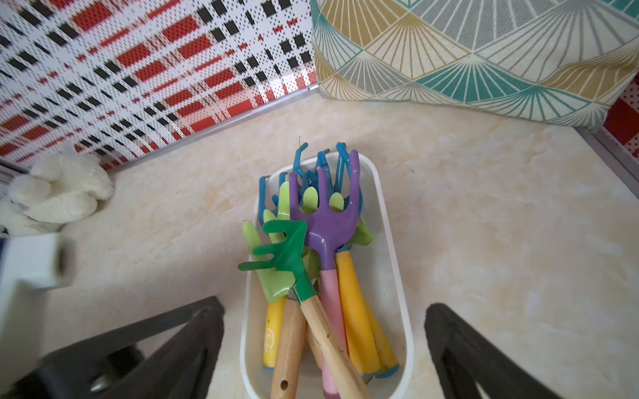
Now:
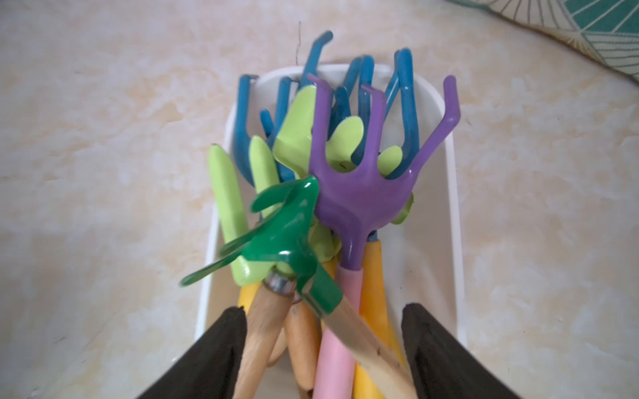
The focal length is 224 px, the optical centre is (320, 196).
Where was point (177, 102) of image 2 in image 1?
[230, 198]
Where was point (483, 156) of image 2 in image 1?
[427, 192]
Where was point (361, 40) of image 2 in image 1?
[336, 137]
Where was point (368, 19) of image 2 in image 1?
[340, 124]
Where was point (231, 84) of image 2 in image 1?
[260, 181]
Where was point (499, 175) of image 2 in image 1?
[440, 202]
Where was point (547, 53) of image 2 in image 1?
[462, 115]
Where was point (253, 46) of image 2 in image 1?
[272, 156]
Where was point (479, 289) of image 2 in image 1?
[439, 289]
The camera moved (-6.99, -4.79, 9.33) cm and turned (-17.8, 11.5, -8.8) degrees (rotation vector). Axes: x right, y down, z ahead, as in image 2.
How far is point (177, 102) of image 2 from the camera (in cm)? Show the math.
Same point in image 1: (230, 198)
Lens distortion: small
Without the rotation = (230, 198) rotated by (17.8, -11.5, 8.8) degrees = (171, 102)
Shift in x = 171 - 177 = -6 px, too small to triangulate
Depth by eye ≈ 26.4 cm
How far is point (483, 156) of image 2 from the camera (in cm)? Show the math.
Same point in image 1: (427, 192)
Lens distortion: small
Without the rotation = (427, 192) rotated by (17.8, -11.5, 8.8) degrees = (384, 136)
Shift in x = 384 - 483 = -99 px
Pixels from centre = 384 - 320 = 64 px
Depth = (focal length × move right - pixels from centre × move ahead) / shift = (224 × (-6.99) - 64 × 9.33) / (-99) = (-1565.76 - 597.12) / (-99) = -2162.88 / (-99) = 21.8 cm
